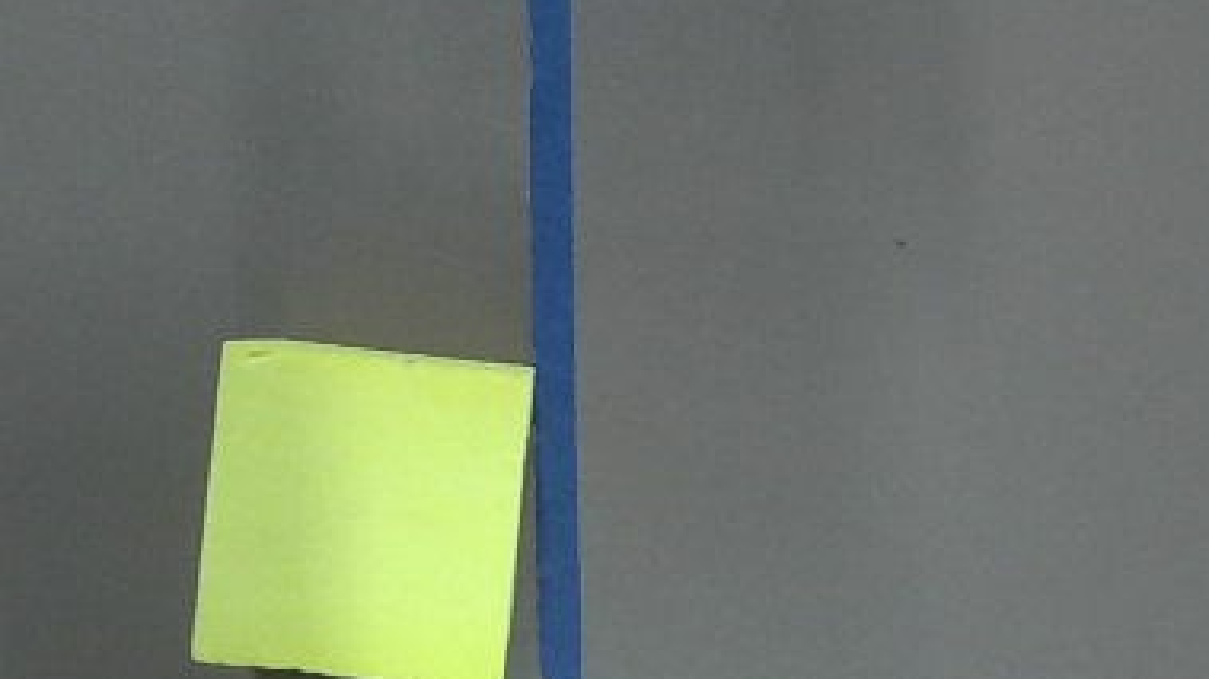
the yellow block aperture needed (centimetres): 6
